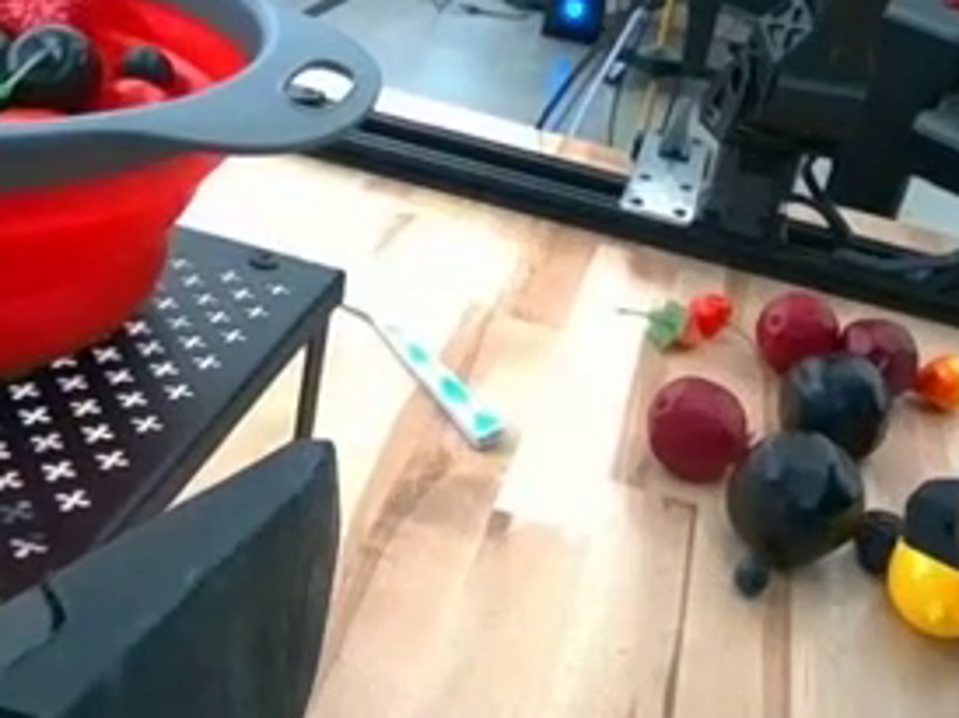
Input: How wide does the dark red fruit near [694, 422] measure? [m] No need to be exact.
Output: 0.05 m
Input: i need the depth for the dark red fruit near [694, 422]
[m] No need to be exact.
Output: 0.53 m
